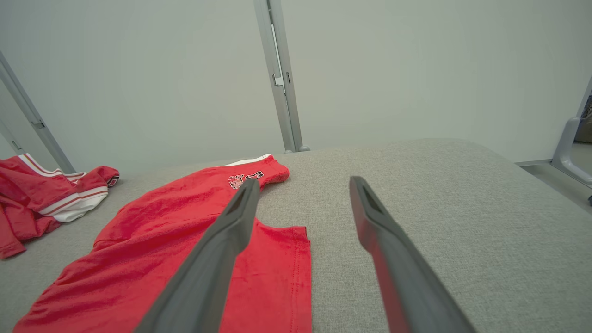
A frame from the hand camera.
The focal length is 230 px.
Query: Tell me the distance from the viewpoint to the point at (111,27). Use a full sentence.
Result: Looking through the camera, the point at (111,27) is about 660 mm away.
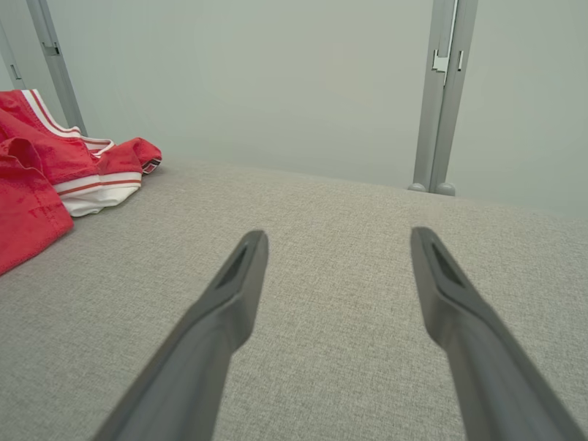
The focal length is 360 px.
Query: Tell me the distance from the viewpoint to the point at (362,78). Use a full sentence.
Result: Looking through the camera, the point at (362,78) is about 667 mm away.
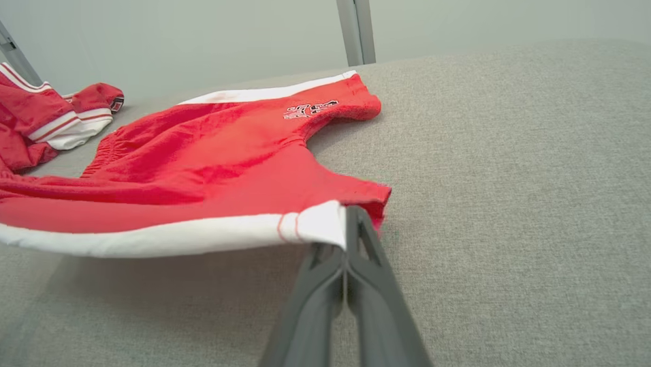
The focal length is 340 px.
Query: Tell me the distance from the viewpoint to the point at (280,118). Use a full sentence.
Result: Looking through the camera, the point at (280,118) is about 336 mm away.
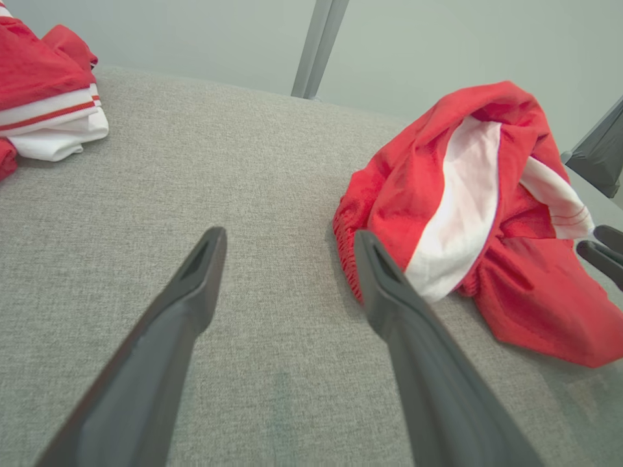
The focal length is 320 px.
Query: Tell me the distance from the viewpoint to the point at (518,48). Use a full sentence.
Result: Looking through the camera, the point at (518,48) is about 761 mm away.
